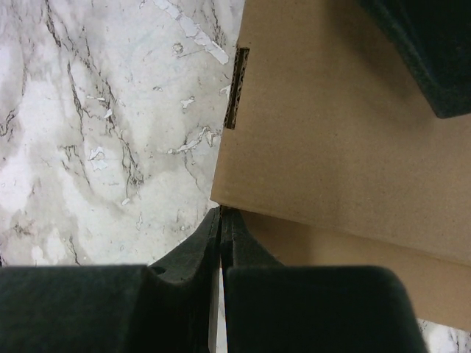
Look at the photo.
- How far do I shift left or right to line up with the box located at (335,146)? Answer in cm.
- 4.3 centimeters right
